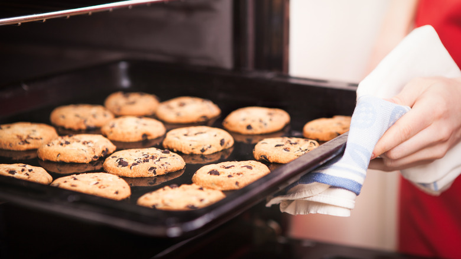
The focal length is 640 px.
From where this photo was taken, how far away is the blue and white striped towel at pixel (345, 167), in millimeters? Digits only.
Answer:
619
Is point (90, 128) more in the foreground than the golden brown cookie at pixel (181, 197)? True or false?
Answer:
False
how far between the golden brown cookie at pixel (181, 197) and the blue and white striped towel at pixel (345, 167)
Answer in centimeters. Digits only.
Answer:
16.3
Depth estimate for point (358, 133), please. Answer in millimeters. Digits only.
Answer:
631
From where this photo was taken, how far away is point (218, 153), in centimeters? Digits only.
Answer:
76.3
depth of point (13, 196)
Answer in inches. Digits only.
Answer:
21.2
